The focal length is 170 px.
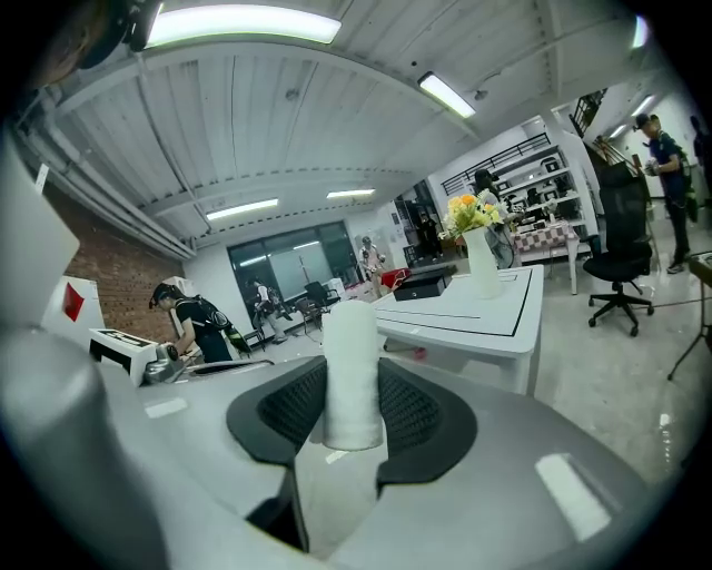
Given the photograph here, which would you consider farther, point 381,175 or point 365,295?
point 365,295

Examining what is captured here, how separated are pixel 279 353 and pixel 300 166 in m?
3.27

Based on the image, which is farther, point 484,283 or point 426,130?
point 426,130

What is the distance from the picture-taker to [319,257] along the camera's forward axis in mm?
4938

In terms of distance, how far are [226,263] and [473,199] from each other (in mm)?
4833

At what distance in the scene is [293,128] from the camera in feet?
5.23

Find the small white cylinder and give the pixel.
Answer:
(353, 373)

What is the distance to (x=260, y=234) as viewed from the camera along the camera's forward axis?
418.0cm

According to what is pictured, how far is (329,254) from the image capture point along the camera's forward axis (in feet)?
16.38

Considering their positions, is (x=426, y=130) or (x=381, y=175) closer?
(x=426, y=130)

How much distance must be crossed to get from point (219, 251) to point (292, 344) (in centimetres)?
301.8

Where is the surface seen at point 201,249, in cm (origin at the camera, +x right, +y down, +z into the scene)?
(-380.5, -72.7, 327.8)

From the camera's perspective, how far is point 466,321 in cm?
42.3

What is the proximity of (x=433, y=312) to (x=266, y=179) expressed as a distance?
9.839ft

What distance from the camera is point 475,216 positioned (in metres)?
0.43

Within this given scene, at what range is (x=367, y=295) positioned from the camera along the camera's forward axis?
183.13 inches

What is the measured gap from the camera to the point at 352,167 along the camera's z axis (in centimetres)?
301.0

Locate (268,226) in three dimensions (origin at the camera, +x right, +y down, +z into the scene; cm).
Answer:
(-237.0, -144.1, 419.0)
